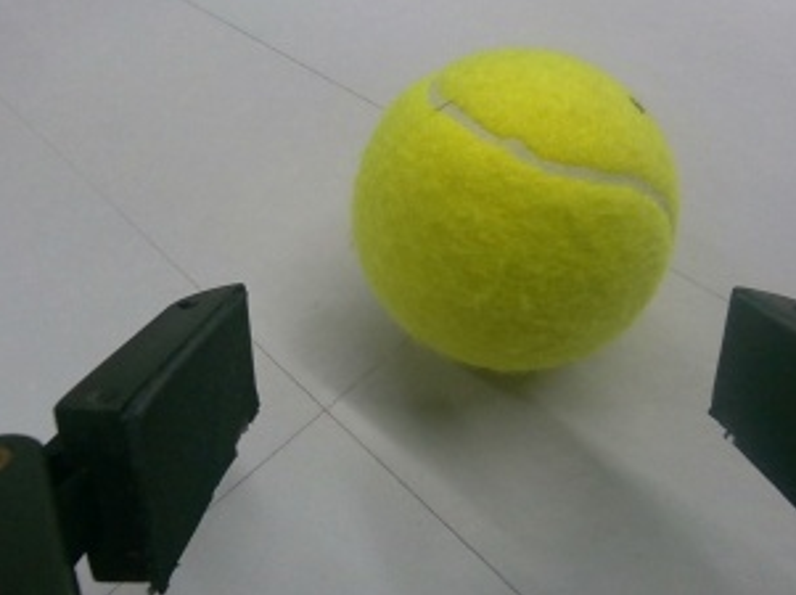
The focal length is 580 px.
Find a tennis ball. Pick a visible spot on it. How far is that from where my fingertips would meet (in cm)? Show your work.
Where the fingertips would meet: at (475, 321), depth: about 11.2 cm
Tennis ball: at (519, 194), depth: about 9.3 cm
Ahead = object depth - fingertip depth = 9.3 - 11.2 = -1.9 cm
Right of the fingertips: about 0.6 cm
Down from the fingertips: about -2.2 cm
Distance = sqrt(ahead^2 + right^2 + down^2) = sqrt((-1.9)^2 + 0.6^2 + (-2.2)^2) = 3.0 cm
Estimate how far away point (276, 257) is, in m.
0.161
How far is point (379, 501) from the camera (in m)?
0.118
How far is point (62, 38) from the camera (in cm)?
24.1
